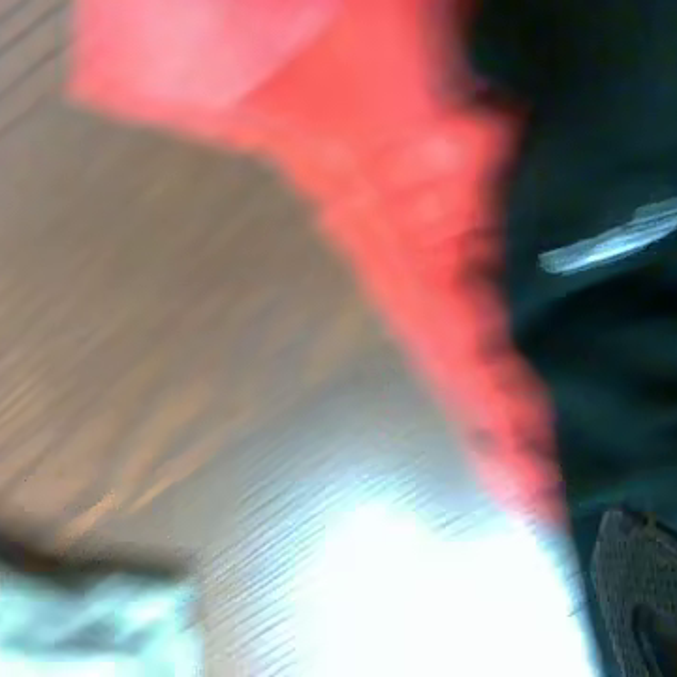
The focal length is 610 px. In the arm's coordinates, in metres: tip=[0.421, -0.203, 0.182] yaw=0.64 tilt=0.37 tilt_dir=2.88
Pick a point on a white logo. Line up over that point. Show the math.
White logo: pixel (661, 217)
Going straight down, the gripper lands at: (392, 356)
Offset right in the image ≈ 0.098 m
Offset up in the image ≈ 0.060 m
Image right, in the arm's axes = (cos(yaw), sin(yaw)) = (cos(0.64), sin(0.64)) = (0.802, 0.597)
Image up, in the arm's axes = (-sin(yaw), cos(yaw)) = (-0.597, 0.802)
Move = offset right * image right + offset up * image up = 0.098 * (0.802, 0.597) + 0.060 * (-0.597, 0.802) = (0.043, 0.107) m
Target = tip + move = (0.421, -0.203) + (0.043, 0.107) = (0.464, -0.096) m
Distance to move = sqrt(0.043^2 + 0.107^2) = 0.115 m
Lined up to begin with (within 0.02 m)? 0.115 >= 0.02, so no
